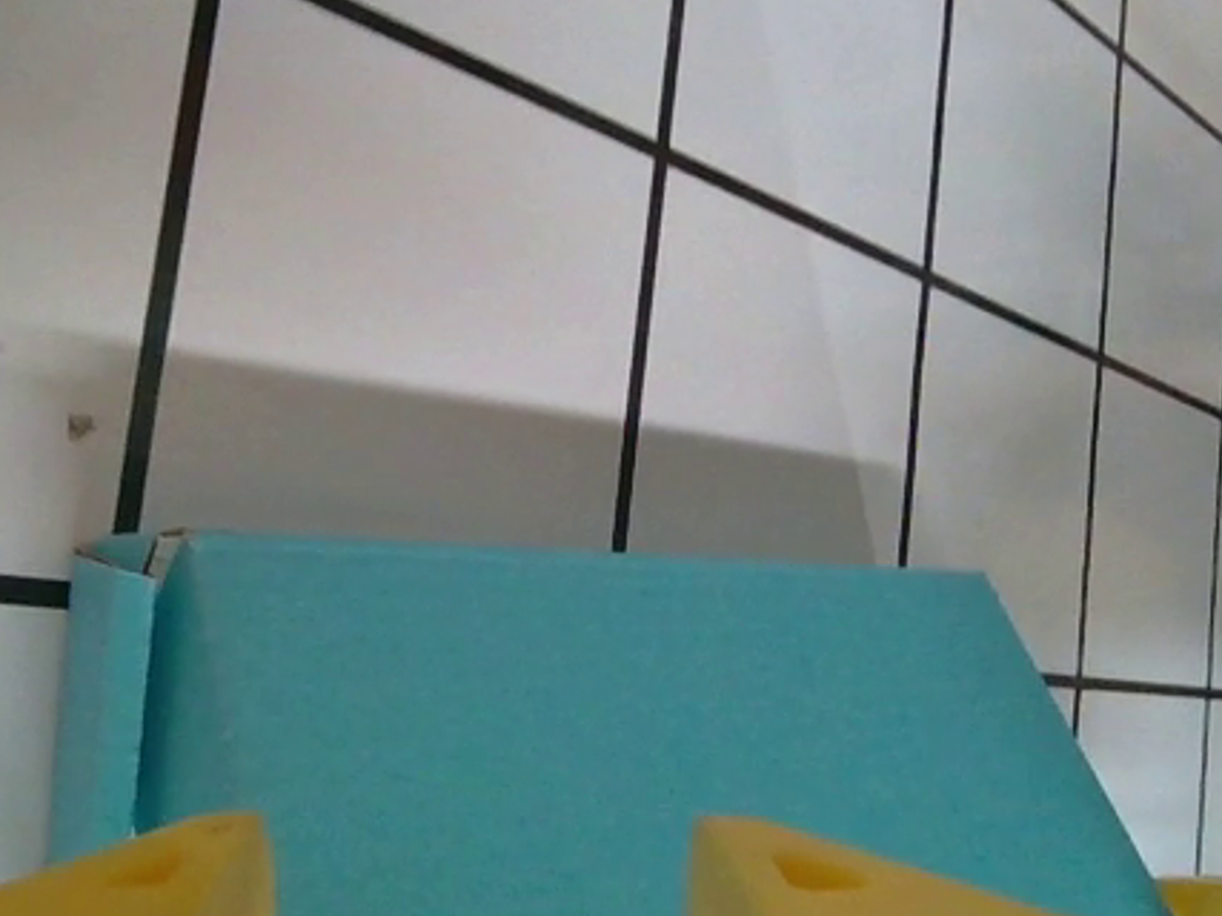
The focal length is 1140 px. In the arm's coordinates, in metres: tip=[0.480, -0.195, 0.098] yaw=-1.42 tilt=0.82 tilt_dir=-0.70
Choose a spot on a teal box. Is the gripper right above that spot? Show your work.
Teal box: at (479, 742)
Where the gripper would land: (135, 732)
Offset right in the picture ≈ 0.043 m
Offset up in the picture ≈ -0.004 m
Picture right, in the arm's axes = (cos(yaw), sin(yaw)) = (cos(-1.42), sin(-1.42)) = (0.150, -0.989)
Picture up, in the arm's axes = (-sin(yaw), cos(yaw)) = (0.989, 0.150)
Move = offset right * picture right + offset up * picture up = 0.043 * (0.150, -0.989) + (-0.004) * (0.989, 0.150) = (0.002, -0.043) m
Goal = tip + move = (0.480, -0.195) + (0.002, -0.043) = (0.482, -0.238) m
Length of the move = sqrt(0.002^2 + (-0.043)^2) = 0.043 m
Lined up (within 0.02 m)? 0.043 >= 0.02, so no
